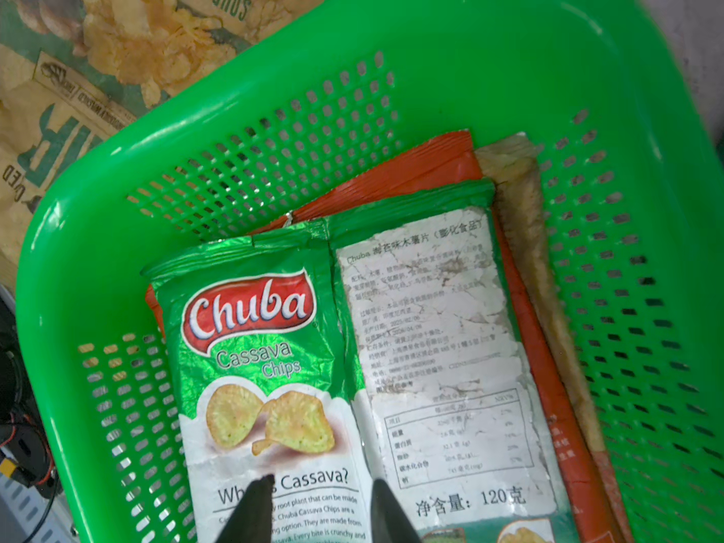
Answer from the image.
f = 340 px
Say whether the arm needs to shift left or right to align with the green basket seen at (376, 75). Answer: Pretty sure it's right.
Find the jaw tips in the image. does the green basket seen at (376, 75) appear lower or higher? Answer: In the image, the green basket seen at (376, 75) appears higher than the jaw tips.
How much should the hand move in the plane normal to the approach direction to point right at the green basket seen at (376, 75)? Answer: Go 0.8 in to the right and 4.0 in up.
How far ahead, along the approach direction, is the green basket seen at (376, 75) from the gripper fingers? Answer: 4.1 in in the pointing direction.
